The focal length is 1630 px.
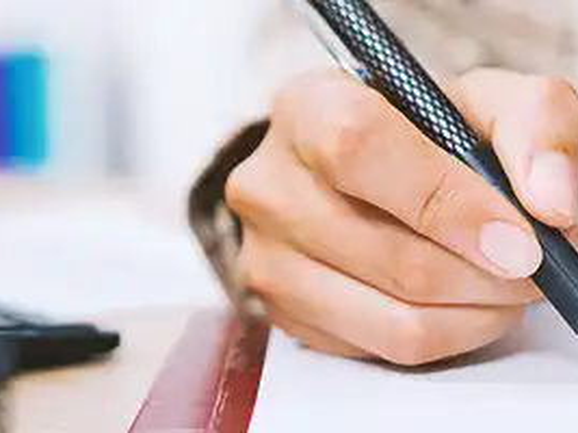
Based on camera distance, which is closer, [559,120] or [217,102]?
[559,120]

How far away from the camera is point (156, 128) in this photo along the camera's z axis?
0.89 metres

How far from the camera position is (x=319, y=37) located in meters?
0.35

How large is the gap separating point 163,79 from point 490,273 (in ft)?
1.78

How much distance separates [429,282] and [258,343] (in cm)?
5

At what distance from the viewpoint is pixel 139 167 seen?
1065 millimetres

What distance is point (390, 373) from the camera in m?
0.34

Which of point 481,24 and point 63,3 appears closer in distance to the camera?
point 481,24

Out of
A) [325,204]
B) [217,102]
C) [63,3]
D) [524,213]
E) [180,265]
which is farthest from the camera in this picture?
[63,3]

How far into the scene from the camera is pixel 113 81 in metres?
1.14

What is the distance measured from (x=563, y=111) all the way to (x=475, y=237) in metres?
0.04

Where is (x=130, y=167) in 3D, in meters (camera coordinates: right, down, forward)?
(-0.11, -0.03, 1.13)

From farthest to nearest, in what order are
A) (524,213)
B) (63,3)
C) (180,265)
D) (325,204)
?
1. (63,3)
2. (180,265)
3. (325,204)
4. (524,213)

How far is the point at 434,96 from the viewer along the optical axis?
1.09 ft

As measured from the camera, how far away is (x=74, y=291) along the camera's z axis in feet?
1.68

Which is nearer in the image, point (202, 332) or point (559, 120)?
point (559, 120)

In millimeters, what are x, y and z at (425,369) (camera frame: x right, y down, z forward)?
(29, 32, 344)

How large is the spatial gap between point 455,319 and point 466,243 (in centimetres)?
2

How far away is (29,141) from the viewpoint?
1.15 m

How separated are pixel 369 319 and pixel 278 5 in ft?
0.95

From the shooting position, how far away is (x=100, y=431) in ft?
0.98

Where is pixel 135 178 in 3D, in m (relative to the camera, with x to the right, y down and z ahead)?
(-0.10, -0.02, 1.06)

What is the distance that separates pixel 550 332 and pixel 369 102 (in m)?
0.07
